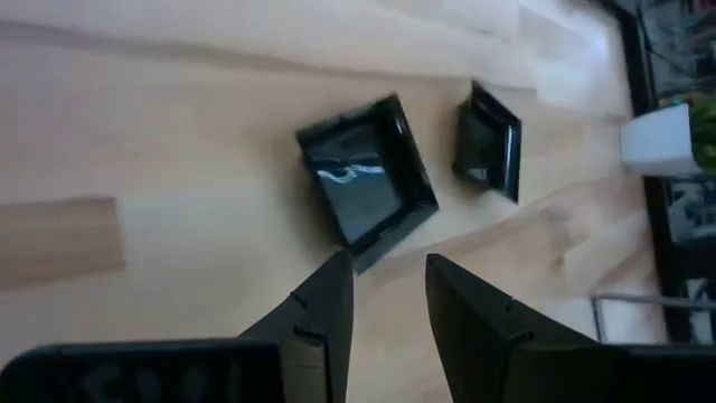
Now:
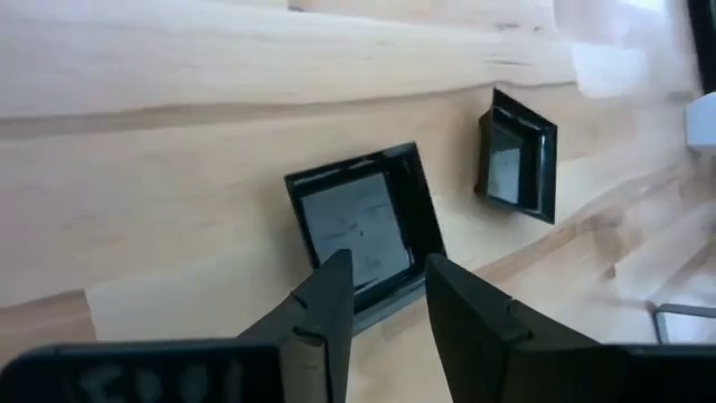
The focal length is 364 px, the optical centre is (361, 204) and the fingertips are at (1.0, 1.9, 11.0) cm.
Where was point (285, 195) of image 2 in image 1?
[293, 142]
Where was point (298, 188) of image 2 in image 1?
[307, 140]
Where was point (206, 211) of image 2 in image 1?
[224, 145]
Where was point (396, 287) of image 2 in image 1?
[386, 229]
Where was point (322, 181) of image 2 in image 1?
[326, 133]
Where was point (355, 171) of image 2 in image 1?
[352, 122]
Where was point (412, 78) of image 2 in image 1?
[405, 61]
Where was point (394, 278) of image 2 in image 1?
[384, 222]
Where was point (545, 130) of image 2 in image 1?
[511, 124]
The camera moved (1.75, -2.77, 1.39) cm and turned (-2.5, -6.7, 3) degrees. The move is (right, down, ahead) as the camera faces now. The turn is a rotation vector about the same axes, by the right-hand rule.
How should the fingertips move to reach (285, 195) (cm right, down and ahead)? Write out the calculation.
Match in image 1: (293, 142)
Lens distortion: small
With the camera's turn undone = (293, 142) rotated by (2.5, 6.7, -3) degrees = (332, 129)
Disparity in y = 129 - 195 = -66 px
Pixels from centre = 129 - 204 = -75 px
Depth = (focal length * move down - pixels from centre * move ahead) / disparity = (364 * (-2.77) - (-75) * 1.39) / (-66) = (-1008.28 - (-104.25)) / (-66) = -904.03 / (-66) = 13.7 cm
Right of the camera = (x - centre x) * depth / focal length = (285 - 361) * 13.7 / 364 = -2.9 cm
Down from the camera = (y - centre y) * depth / focal length = (195 - 204) * 13.7 / 364 = -0.3 cm
From the fingertips = (right, down, depth) - fingertips = (-2.9, -0.3, 13.7) - (1.0, 1.9, 11.0) = (-3.9, -2.2, 2.7) cm
Between the fingers? no
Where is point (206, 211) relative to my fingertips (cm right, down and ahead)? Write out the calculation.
Match in image 1: (224, 145)
Lens distortion: small
With the camera's turn undone = (224, 145) rotated by (2.5, 6.7, -3) degrees = (267, 137)
Disparity in y = 137 - 211 = -74 px
Pixels from centre = 137 - 204 = -67 px
Depth = (focal length * move down - pixels from centre * move ahead) / disparity = (364 * (-2.77) - (-67) * 1.39) / (-74) = (-1008.28 - (-93.13)) / (-74) = -915.15 / (-74) = 12.4 cm
Right of the camera = (x - centre x) * depth / focal length = (206 - 361) * 12.4 / 364 = -5.3 cm
Down from the camera = (y - centre y) * depth / focal length = (211 - 204) * 12.4 / 364 = 0.2 cm
From the fingertips = (right, down, depth) - fingertips = (-5.3, 0.2, 12.4) - (1.0, 1.9, 11.0) = (-6.3, -1.7, 1.4) cm
Between the fingers? no
